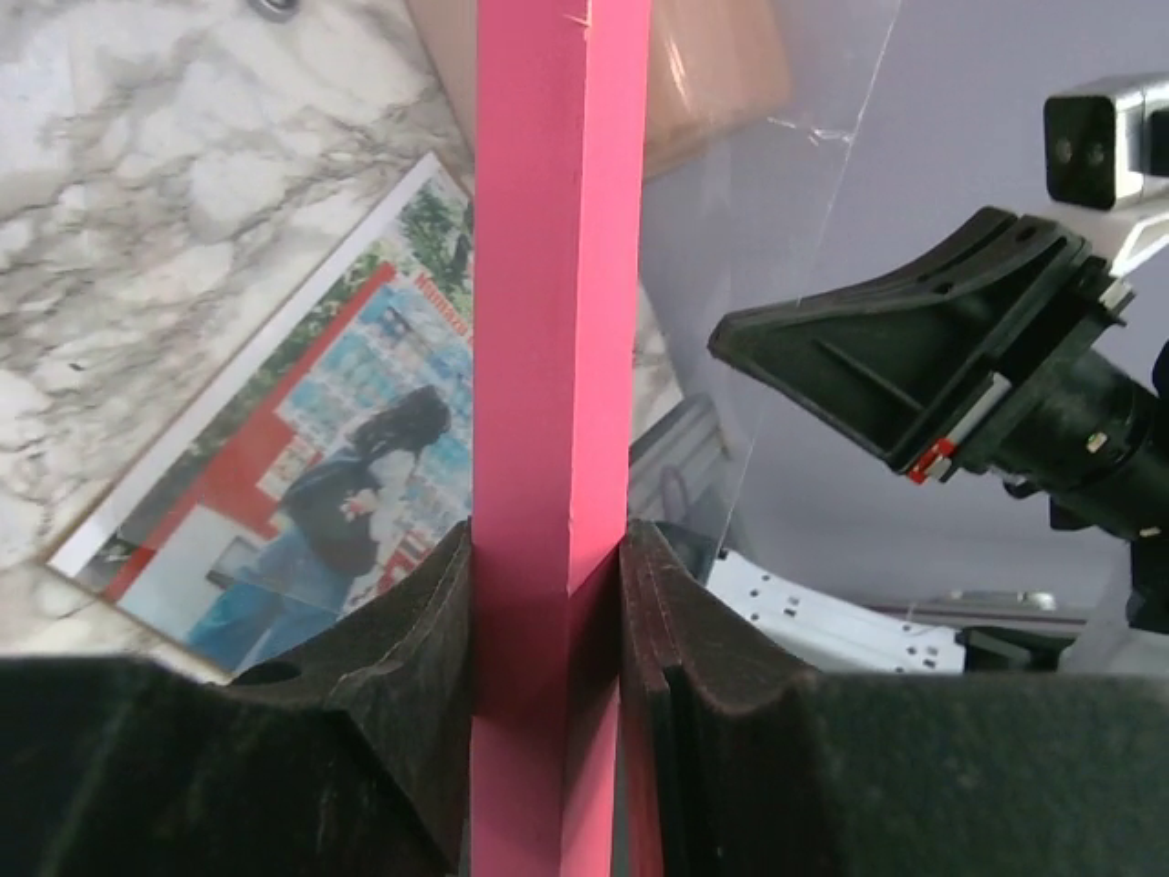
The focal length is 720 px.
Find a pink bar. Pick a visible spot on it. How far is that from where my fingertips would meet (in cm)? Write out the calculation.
Where the fingertips would meet: pixel (558, 537), depth ≈ 14.9 cm
Pink bar: pixel (561, 63), depth ≈ 10.5 cm
Ahead = object depth − fingertip depth = 10.5 − 14.9 = -4.4 cm
Right of the fingertips ≈ 0.2 cm
Down from the fingertips ≈ -7.5 cm
Distance = √(ahead² + right² + down²) = √((-4.4)² + 0.2² + (-7.5)²) = 8.7 cm
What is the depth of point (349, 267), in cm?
51.1
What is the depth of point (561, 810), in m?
0.123
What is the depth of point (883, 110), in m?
0.625
